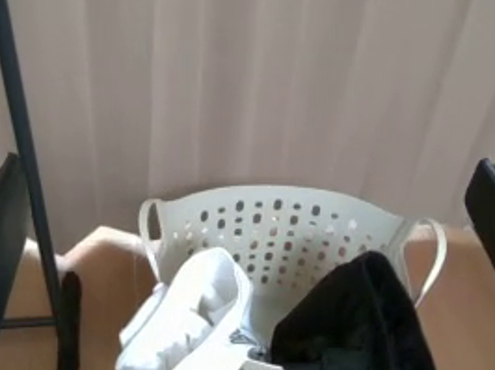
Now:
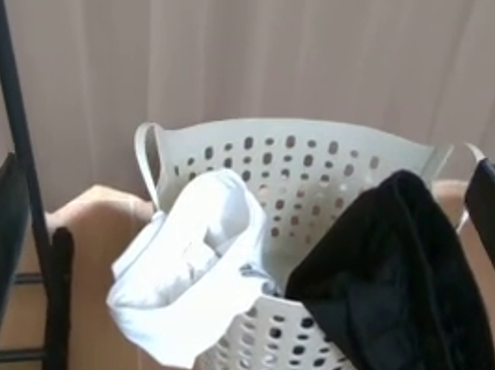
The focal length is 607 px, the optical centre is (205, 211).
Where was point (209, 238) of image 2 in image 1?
[203, 304]
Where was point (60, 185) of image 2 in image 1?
[68, 230]
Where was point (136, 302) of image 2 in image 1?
[140, 366]
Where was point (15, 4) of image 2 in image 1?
[30, 82]
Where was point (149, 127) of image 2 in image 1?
[152, 203]
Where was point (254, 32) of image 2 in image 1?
[245, 101]
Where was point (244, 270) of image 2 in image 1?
[234, 336]
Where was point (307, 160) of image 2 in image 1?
[293, 220]
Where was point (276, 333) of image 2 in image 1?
out of view
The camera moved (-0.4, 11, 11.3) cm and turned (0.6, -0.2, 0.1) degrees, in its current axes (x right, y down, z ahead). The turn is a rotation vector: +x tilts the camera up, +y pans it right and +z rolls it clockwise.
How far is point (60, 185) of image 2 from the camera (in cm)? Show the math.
Match in image 1: (68, 230)
Lens distortion: small
Corrected for the turn = (68, 230) rotated by (-0.6, 0.2, -0.1) degrees = (70, 237)
Disparity in y = 237 - 185 = 52 px
Pixels from centre = 237 - 211 = 26 px
Depth = (focal length * move down - pixels from centre * move ahead) / disparity = (607 * 11 - 26 * 11.3) / 52 = (6677 - 293.8) / 52 = 6383.2 / 52 = 122.8 cm
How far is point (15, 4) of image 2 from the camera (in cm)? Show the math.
Match in image 1: (30, 82)
Lens distortion: small
Corrected for the turn = (30, 82) rotated by (-0.6, 0.2, -0.1) degrees = (32, 89)
Disparity in y = 89 - 4 = 85 px
Pixels from centre = 89 - 211 = -122 px
Depth = (focal length * move down - pixels from centre * move ahead) / disparity = (607 * 11 - (-122) * 11.3) / 85 = (6677 - (-1378.6)) / 85 = 8055.6 / 85 = 94.8 cm
